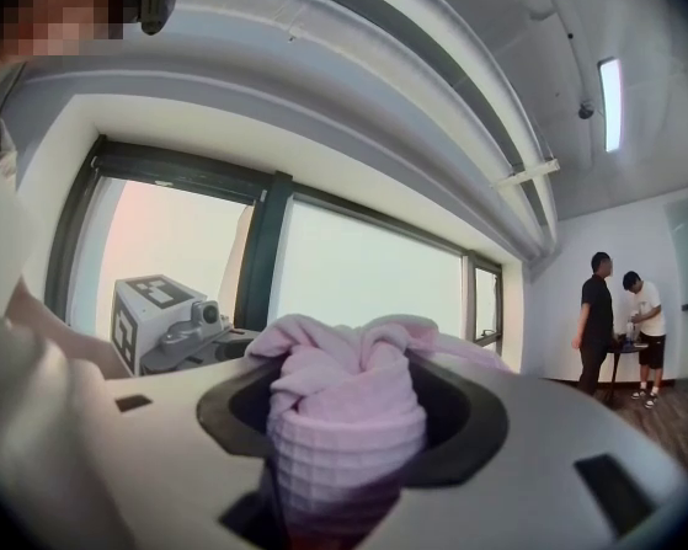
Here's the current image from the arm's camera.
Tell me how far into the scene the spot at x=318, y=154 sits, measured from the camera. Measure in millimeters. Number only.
596
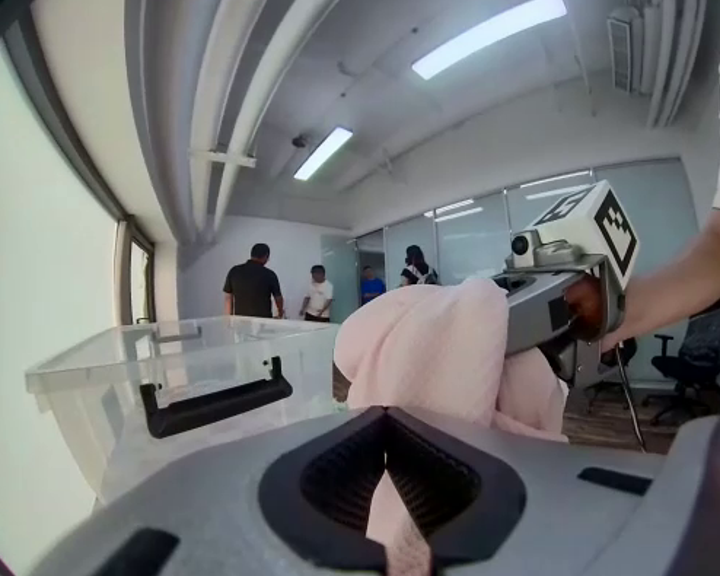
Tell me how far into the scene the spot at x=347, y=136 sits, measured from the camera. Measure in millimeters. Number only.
2139
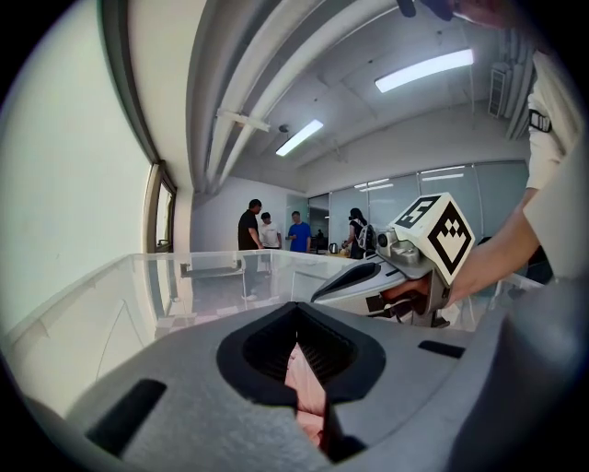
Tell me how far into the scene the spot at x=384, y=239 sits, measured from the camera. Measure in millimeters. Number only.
166
